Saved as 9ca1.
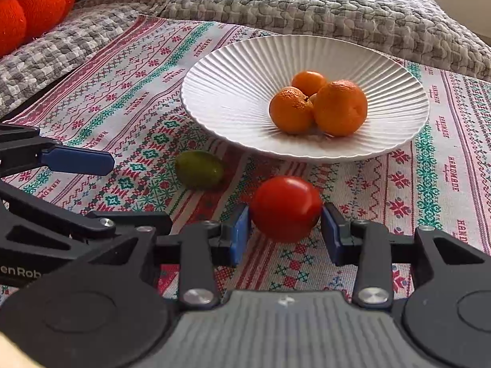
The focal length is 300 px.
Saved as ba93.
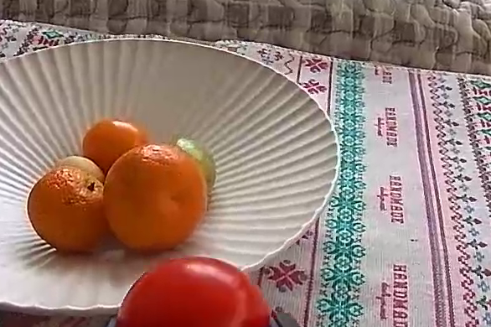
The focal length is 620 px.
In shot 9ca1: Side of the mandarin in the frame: right.
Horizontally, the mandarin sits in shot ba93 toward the left.
